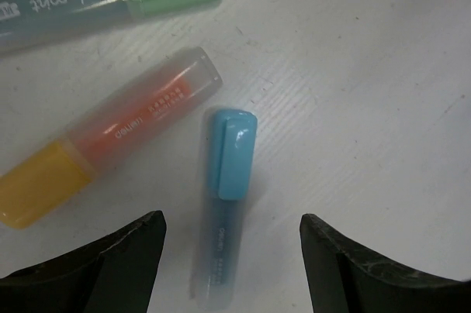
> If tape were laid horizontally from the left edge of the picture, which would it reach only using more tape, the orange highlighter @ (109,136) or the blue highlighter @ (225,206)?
the blue highlighter
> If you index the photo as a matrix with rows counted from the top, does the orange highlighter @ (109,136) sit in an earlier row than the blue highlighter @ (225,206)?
yes
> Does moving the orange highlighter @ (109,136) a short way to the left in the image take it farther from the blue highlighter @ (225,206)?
yes
